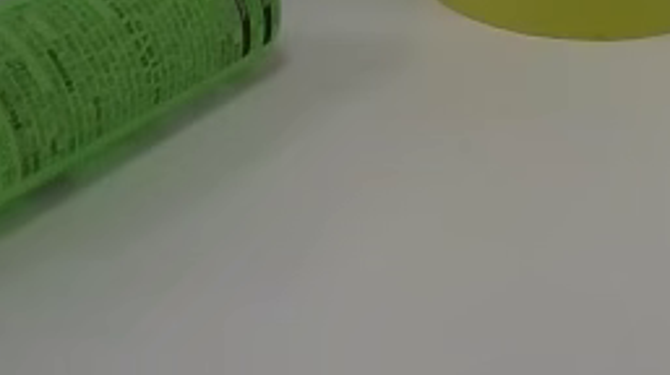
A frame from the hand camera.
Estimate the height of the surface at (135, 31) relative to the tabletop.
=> 5.1 cm
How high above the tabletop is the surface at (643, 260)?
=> 0.0 cm
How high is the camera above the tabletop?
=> 20.8 cm
